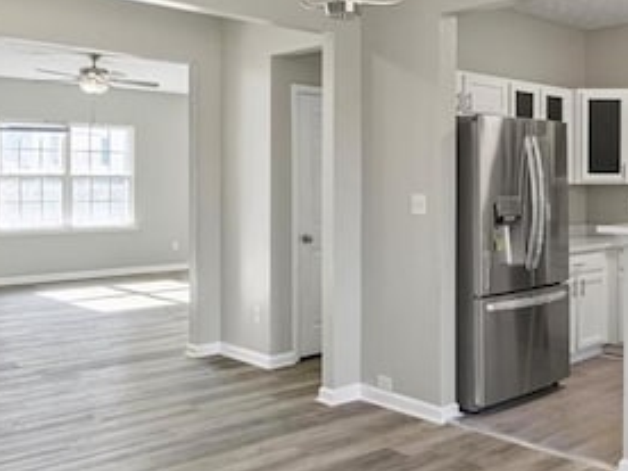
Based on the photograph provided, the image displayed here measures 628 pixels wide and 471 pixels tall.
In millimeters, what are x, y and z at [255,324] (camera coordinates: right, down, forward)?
(-414, 688, 6063)

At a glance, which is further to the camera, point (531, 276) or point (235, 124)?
point (235, 124)

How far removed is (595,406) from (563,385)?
18.8 inches

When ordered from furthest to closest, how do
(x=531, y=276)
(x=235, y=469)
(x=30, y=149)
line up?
1. (x=30, y=149)
2. (x=531, y=276)
3. (x=235, y=469)

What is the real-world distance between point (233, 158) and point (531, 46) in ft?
8.84

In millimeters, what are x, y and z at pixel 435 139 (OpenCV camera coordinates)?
(737, -575, 4280)

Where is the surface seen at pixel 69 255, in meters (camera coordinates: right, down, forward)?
(-3.34, 0.24, 11.28)

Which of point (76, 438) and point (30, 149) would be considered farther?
point (30, 149)

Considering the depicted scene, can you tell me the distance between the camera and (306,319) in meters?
6.07

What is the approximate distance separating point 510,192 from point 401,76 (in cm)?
101

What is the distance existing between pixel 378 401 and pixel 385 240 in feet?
3.42

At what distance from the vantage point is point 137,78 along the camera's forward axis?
10.0 metres

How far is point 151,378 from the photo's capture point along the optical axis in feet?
18.7

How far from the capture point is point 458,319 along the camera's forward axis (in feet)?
14.6

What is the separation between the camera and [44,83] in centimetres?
1071

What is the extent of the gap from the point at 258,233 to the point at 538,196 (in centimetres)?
236

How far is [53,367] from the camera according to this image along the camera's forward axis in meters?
6.22

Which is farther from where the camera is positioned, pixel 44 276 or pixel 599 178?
pixel 44 276

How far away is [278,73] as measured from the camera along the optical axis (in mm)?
5782

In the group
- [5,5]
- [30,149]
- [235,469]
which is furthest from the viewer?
[30,149]

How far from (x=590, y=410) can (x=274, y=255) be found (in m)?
2.65

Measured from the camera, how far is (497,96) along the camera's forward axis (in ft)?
17.7

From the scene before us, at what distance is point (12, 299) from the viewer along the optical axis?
382 inches
